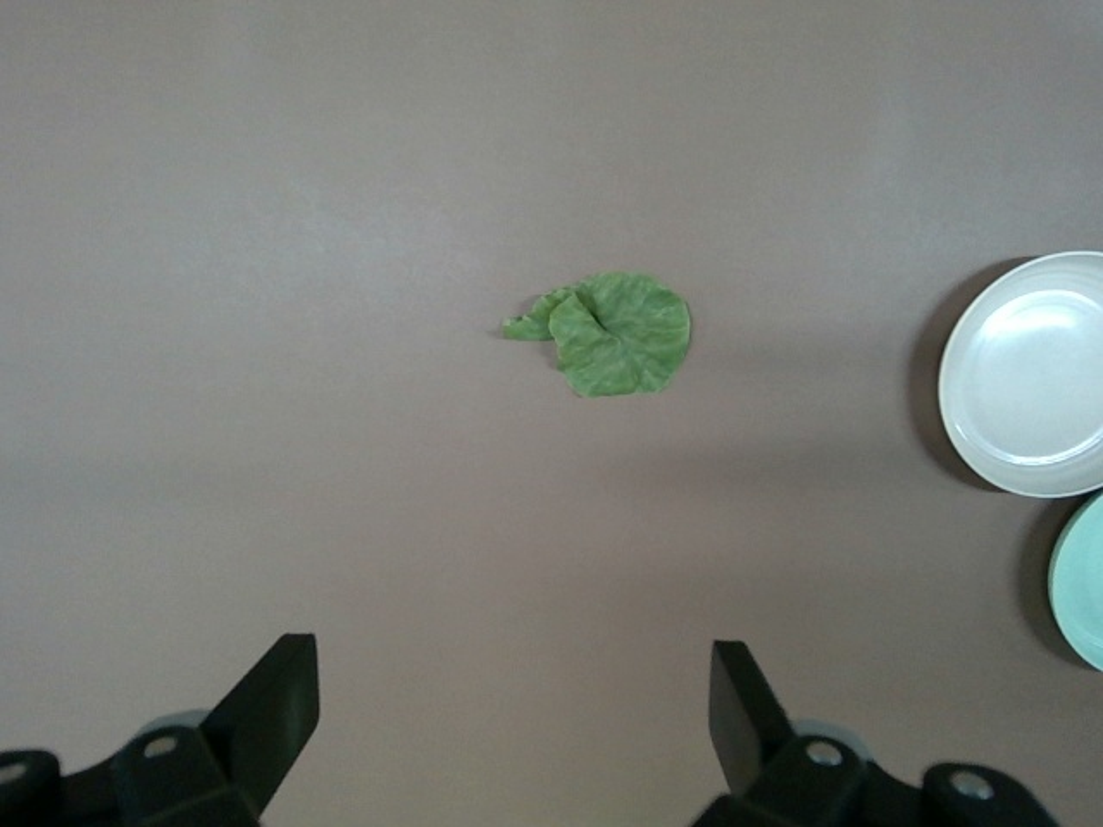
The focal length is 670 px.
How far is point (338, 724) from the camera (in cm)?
62.3
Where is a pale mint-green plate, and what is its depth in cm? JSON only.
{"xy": [1078, 555], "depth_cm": 56.7}
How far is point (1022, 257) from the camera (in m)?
0.54
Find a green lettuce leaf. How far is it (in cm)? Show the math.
Position in the image: (617, 326)
Edges: (505, 334), (688, 334)
Span in pixels = 688 - 505 = 183 px
Actual span: about 14.9 cm
Distance = focal length * actual span / span in pixels = 670 * 14.9 / 183 = 54.6 cm
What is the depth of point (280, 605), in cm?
60.1
